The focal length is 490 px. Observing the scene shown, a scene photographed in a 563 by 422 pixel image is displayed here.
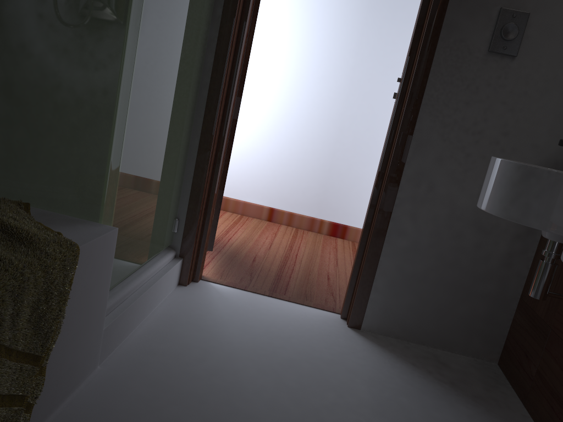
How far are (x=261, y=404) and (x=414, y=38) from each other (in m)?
1.51

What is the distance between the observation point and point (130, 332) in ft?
5.62

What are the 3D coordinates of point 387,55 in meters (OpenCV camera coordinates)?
(0.74, -1.10, 3.43)

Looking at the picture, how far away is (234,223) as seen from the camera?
346 cm

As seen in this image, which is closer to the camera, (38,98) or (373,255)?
(38,98)

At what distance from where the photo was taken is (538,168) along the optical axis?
4.44 ft

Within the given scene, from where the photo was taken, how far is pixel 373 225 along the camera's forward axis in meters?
2.09

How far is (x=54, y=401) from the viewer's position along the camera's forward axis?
4.08 feet

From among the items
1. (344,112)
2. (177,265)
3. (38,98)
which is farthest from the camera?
(344,112)

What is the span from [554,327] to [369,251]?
2.40ft

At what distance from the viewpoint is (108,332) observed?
1.51 metres

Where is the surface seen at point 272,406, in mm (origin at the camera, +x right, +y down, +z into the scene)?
(-26, 596, 1487)

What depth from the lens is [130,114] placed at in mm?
1436

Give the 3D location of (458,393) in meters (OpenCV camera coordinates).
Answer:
(0.66, 0.68, 1.80)

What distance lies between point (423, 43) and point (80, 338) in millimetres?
1600

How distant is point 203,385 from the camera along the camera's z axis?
151 centimetres

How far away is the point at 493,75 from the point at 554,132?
330 millimetres

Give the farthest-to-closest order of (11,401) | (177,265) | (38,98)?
1. (177,265)
2. (38,98)
3. (11,401)

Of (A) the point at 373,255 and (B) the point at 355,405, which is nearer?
(B) the point at 355,405

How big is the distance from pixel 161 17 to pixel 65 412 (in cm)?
116

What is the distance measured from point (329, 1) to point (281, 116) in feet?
2.81

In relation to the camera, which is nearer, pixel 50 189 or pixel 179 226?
pixel 50 189

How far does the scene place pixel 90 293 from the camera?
4.30 feet
